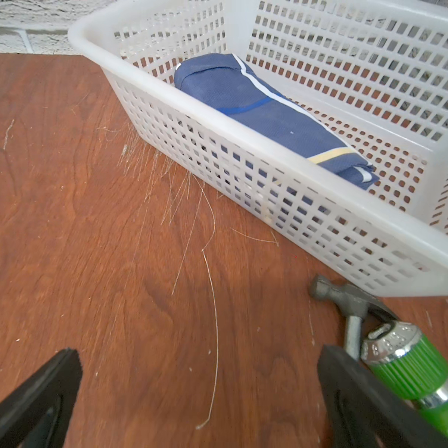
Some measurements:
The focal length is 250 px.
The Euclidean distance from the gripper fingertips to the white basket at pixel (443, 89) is 32.2 centimetres.
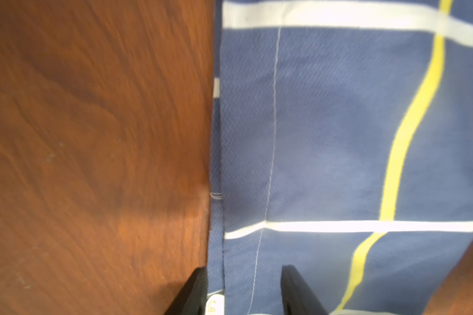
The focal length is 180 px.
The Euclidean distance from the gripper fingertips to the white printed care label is 9.4 centimetres.
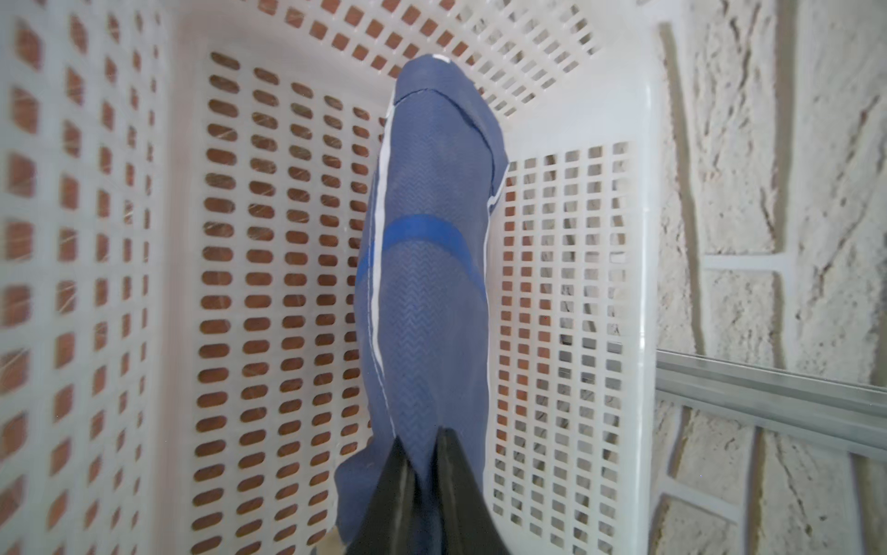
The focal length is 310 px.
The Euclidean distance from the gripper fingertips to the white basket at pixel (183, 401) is 10.6 centimetres.
